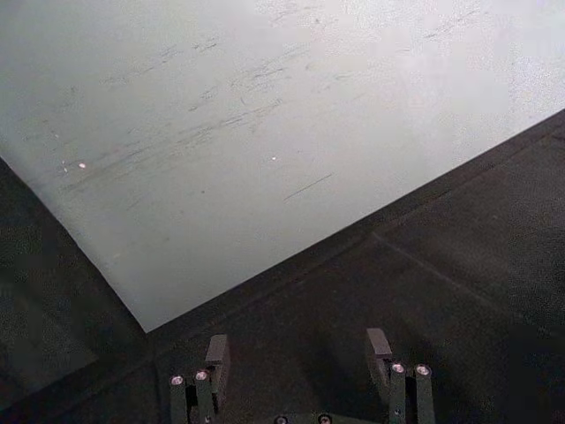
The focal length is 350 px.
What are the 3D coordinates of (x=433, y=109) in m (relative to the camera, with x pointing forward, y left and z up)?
(0.806, -0.349, 0.227)

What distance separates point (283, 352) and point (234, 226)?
43.0cm

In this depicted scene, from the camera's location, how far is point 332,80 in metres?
0.699

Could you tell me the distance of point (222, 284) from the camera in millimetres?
754

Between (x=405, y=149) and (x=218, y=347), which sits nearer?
(x=218, y=347)

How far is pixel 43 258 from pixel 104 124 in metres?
0.240

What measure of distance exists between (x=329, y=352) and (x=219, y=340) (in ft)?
0.503

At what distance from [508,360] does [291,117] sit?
548mm

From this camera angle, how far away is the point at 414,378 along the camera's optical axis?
0.471 feet

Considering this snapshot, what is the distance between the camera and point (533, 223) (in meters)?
0.359

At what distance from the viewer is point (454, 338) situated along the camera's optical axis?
0.279 metres

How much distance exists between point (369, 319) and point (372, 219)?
157 mm

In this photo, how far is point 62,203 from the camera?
0.603 m

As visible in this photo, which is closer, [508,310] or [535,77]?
[508,310]

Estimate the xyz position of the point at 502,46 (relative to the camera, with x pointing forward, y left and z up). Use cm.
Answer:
(81.7, -51.9, 38.0)

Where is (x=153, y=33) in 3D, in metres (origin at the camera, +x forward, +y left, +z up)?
(0.569, 0.216, 0.286)

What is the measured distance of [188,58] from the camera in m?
0.599

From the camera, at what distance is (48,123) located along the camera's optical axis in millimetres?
560

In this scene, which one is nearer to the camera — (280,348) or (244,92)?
(280,348)

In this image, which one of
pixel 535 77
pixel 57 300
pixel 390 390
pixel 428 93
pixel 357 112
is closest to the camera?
pixel 390 390

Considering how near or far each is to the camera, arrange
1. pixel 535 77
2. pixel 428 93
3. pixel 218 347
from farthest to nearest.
1. pixel 535 77
2. pixel 428 93
3. pixel 218 347

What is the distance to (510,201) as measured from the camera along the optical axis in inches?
15.51

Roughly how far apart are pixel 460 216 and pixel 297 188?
1.292 feet
